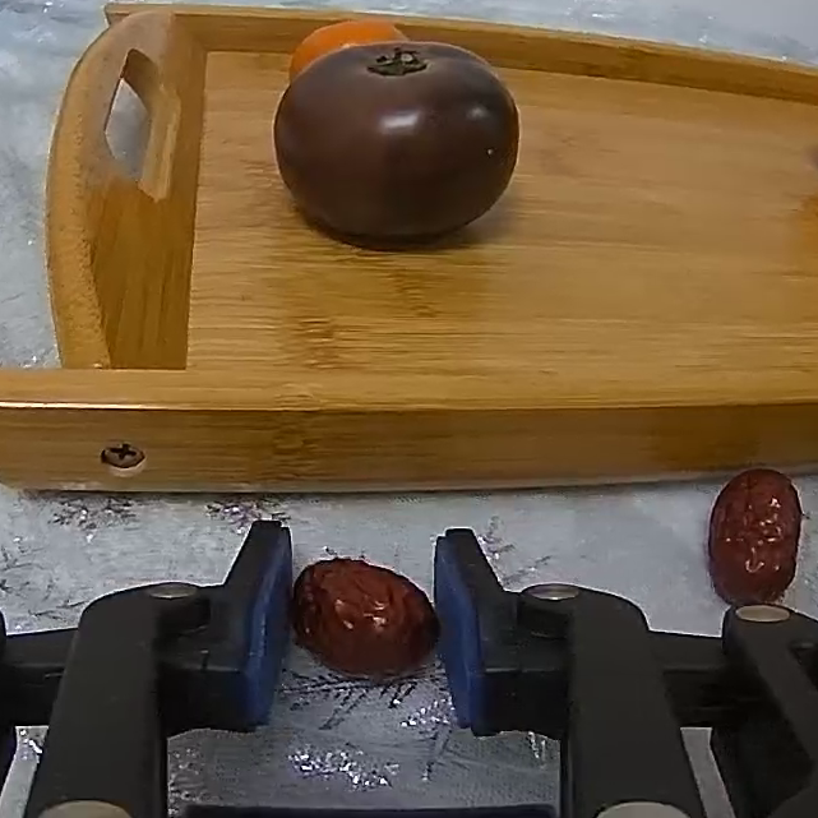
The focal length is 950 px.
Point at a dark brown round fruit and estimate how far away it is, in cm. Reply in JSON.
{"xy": [391, 139], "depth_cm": 23.0}
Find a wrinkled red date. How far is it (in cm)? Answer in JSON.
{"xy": [363, 618], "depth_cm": 13.7}
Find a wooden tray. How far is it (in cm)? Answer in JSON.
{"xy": [675, 295], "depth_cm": 24.7}
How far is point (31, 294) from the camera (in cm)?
22.7
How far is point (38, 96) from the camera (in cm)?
33.8
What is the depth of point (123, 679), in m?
0.082
